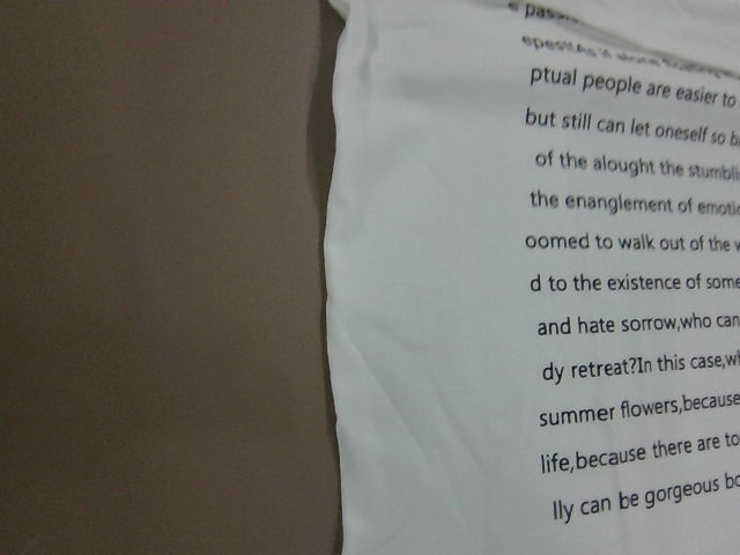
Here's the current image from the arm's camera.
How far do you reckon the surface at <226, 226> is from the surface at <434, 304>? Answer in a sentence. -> The distance of the surface at <226, 226> from the surface at <434, 304> is about 9.2 cm.
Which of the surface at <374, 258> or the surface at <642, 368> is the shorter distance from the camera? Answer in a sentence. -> When the surface at <374, 258> and the surface at <642, 368> are compared by distance to the camera, the closer is the surface at <374, 258>.
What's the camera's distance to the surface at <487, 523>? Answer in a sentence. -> The surface at <487, 523> sits 22.8 cm from the camera.
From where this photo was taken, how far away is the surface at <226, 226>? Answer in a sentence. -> The range from the camera to the surface at <226, 226> is 21.2 cm.
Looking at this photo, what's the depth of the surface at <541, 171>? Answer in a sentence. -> The distance from the camera to the surface at <541, 171> comes out to 25.4 cm.
